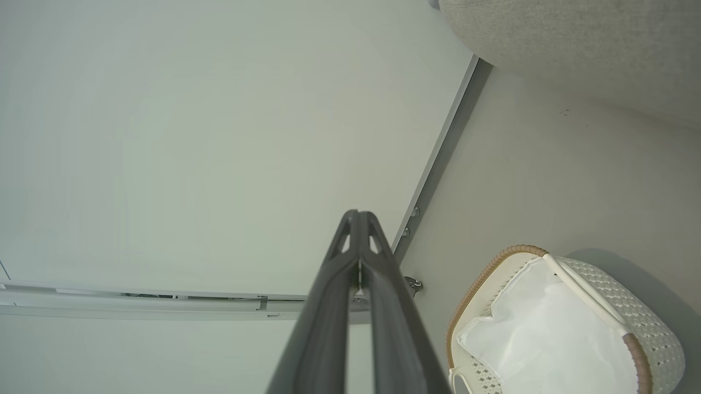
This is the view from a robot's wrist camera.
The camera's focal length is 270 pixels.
est. distance the basket at 630,323 to pixel 633,59:
26.2 cm
spatial distance pixel 122,289 to pixel 534,287:
111.1 cm
distance camera to pixel 122,289:
83.2 cm
Distance (pixel 109,296, pixel 173,23):
80.0 cm
